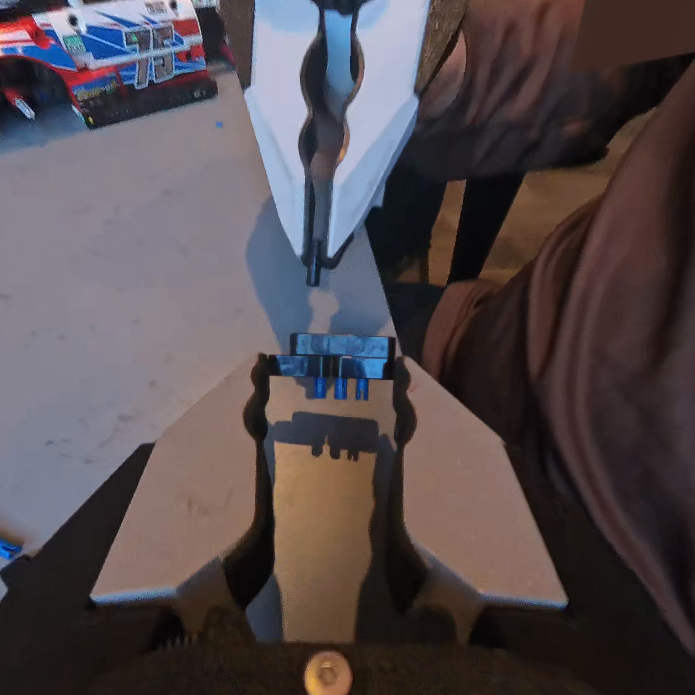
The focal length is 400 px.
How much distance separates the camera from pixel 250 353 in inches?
7.76

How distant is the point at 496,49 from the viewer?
29.0cm

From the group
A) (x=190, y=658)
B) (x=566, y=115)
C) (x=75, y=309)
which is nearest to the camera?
(x=190, y=658)

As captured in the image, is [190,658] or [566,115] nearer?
[190,658]

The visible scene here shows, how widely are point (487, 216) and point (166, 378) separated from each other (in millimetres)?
383

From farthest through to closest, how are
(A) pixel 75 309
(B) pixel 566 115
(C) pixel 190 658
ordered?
1. (B) pixel 566 115
2. (A) pixel 75 309
3. (C) pixel 190 658

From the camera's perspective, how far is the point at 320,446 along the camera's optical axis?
175 millimetres

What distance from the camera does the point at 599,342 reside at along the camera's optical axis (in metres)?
0.21

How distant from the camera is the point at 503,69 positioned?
0.972 ft

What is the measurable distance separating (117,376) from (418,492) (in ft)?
0.51

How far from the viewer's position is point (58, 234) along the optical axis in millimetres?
219

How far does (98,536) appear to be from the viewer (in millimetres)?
66

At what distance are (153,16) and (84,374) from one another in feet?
0.79

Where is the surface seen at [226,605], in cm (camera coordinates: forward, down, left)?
(6.4, 4.5, 2.1)

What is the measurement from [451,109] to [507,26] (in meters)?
0.05

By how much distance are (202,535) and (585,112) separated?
0.39 m

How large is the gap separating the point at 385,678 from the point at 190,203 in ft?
0.86

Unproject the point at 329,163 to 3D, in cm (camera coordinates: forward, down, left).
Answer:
(25.4, -10.6, 1.2)

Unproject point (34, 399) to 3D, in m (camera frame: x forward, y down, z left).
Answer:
(0.164, 0.023, 0.134)

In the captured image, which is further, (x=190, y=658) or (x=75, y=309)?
(x=75, y=309)

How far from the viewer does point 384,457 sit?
0.584 ft

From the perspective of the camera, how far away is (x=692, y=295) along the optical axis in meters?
0.18
